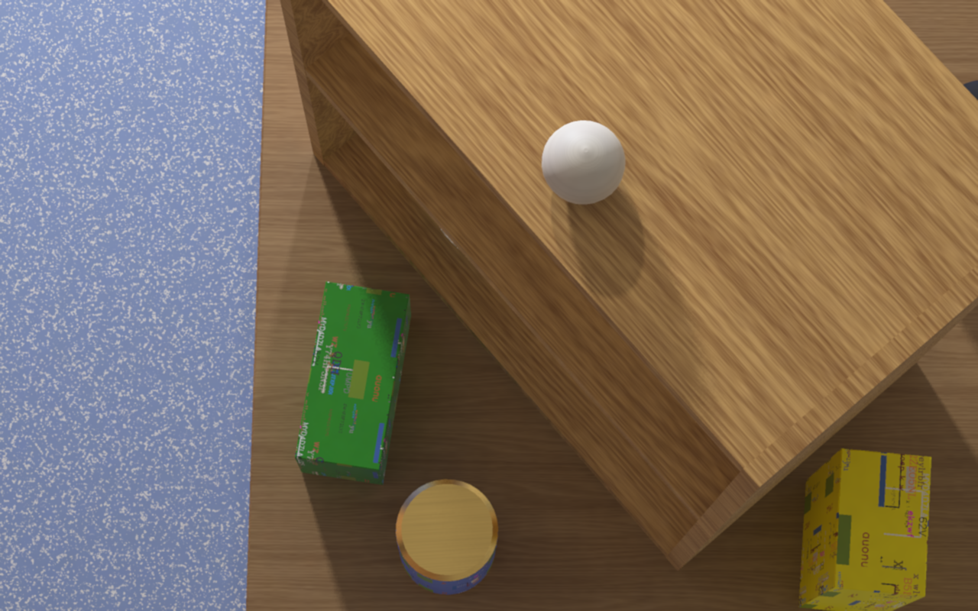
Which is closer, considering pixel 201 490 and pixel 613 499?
pixel 613 499

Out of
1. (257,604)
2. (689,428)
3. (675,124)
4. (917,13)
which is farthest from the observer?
(917,13)

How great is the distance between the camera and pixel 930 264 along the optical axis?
124.1 cm

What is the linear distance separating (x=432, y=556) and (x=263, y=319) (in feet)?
0.869

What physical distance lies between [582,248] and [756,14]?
17.8 cm

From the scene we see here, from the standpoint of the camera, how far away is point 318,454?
1.592 m

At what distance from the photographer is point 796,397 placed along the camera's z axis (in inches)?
48.13

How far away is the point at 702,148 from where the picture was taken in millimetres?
1255

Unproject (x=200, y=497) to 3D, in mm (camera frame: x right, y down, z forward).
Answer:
(-308, 205, 2289)

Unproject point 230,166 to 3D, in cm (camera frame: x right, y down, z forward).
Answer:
(-28.6, -15.4, 237.2)

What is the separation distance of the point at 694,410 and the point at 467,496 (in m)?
0.366

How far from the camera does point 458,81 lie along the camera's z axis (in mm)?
1262

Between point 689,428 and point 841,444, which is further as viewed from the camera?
point 841,444

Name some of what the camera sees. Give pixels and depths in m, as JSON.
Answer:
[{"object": "box", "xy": [866, 531], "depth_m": 1.504}, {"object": "can", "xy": [447, 536], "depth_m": 1.545}]

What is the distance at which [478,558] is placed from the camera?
1.542 m

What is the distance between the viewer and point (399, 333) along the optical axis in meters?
1.614

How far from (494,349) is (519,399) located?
1.76 inches

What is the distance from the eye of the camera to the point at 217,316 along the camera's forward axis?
2.333 m
